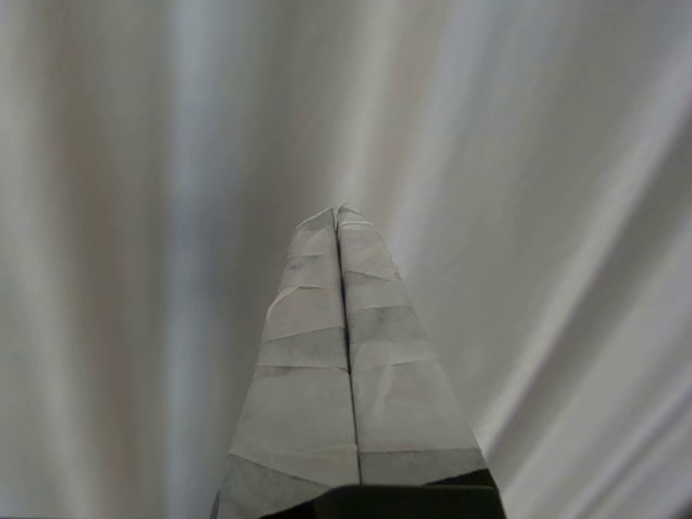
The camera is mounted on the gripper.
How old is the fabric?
The photo can't show how old the fabric is.
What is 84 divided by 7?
84 divided by 7 is 12.
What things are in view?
Two tape-wrapped gripper fingers, a dark part at the bottom edge, and pale draped fabric behind them.
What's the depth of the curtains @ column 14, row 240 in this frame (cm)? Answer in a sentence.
Seen from the camera, the curtains @ column 14, row 240 lies at a depth of 20.1 centimeters.
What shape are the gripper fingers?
Long and tapered
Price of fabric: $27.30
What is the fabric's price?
$27.30
